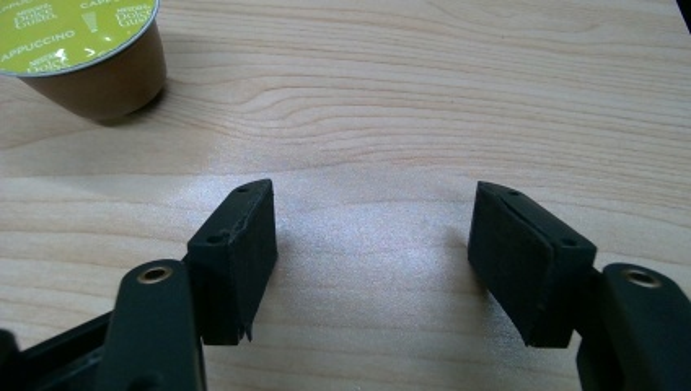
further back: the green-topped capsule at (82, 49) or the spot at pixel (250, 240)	green-topped capsule at (82, 49)
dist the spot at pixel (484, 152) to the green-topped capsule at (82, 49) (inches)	5
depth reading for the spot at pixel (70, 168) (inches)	5
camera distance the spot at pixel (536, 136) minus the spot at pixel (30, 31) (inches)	1
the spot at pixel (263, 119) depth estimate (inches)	5
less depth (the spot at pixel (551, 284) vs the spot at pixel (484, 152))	spot at pixel (551, 284)
